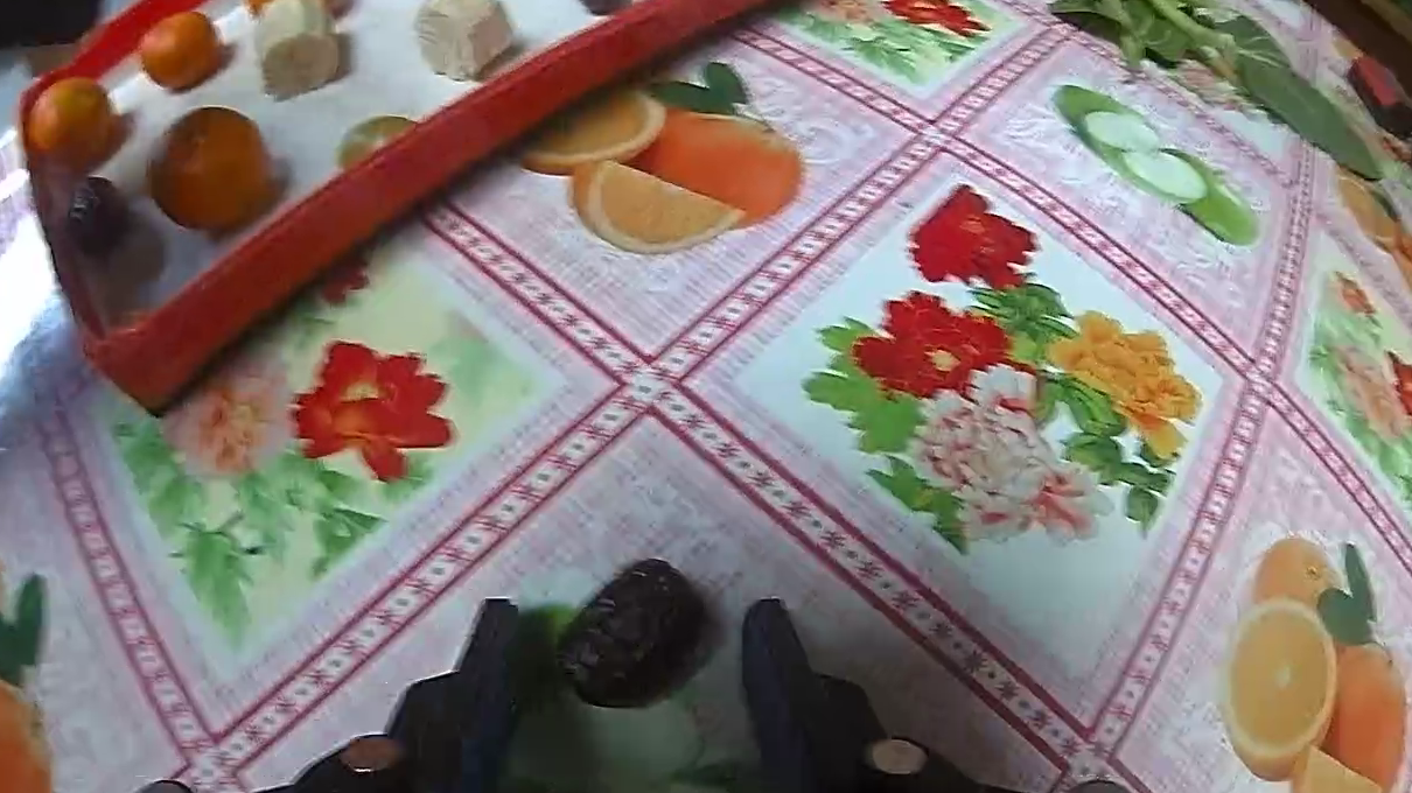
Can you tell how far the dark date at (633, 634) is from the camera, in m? Looks like 0.118 m.
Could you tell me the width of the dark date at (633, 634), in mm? Looks like 29 mm.
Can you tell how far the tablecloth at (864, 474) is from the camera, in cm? Looks like 13.9 cm.
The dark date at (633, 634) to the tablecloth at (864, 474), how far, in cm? They're about 5.8 cm apart.
